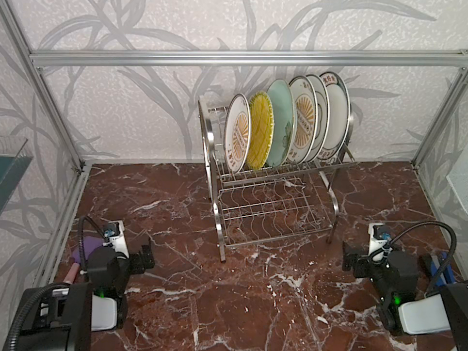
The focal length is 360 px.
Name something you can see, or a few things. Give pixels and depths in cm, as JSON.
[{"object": "white plate green text rim", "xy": [339, 123], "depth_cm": 79.5}, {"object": "white plate black quatrefoil", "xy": [318, 84], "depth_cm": 75.3}]
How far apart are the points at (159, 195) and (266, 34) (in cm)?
57.8
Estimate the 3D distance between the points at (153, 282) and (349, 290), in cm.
52.0
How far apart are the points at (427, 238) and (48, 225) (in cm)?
114.4
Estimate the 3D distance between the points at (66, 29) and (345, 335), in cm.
104.6
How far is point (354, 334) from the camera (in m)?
0.866
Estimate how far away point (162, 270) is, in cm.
98.5
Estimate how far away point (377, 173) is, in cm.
121.9
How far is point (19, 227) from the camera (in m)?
0.960
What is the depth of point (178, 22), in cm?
91.5
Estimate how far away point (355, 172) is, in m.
1.227
